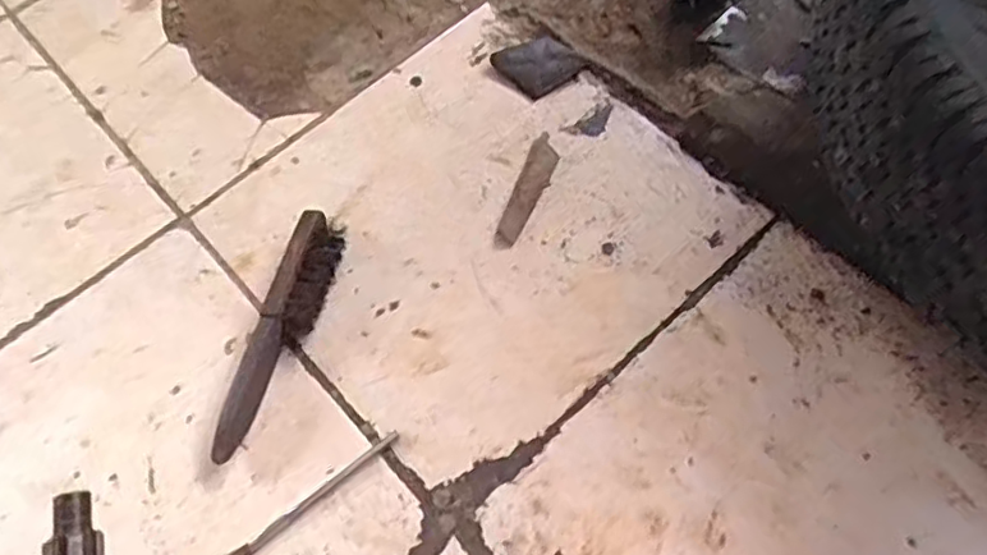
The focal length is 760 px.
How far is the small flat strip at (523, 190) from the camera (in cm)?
73.3
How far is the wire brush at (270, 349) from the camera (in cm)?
66.6
